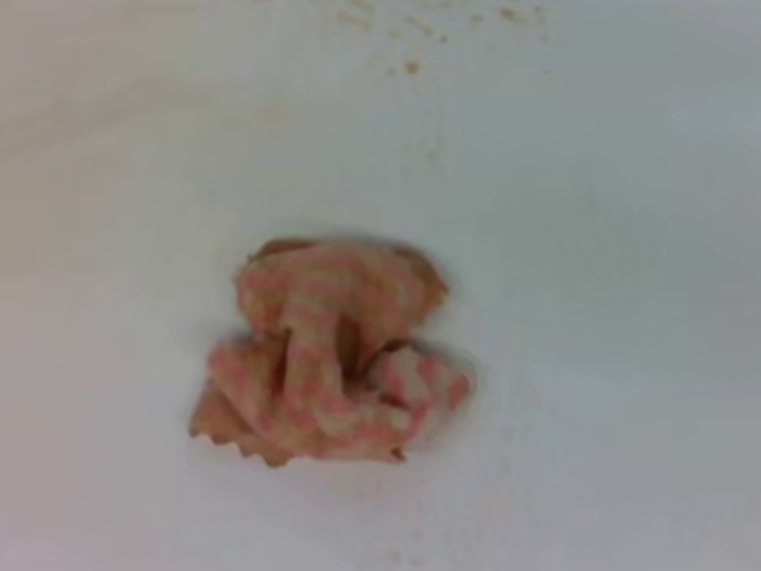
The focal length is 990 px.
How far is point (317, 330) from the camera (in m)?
0.35
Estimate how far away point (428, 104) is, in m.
0.46
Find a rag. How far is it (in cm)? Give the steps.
Position in the image: (330, 353)
Edge pixels: (212, 351), (435, 351)
Span in pixels = 435 - 212 = 223 px
Real span ~ 8.5 cm
Depth = focal length * real span / span in pixels = 990 * 8.5 / 223 = 37.7 cm
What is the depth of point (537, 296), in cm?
40.8
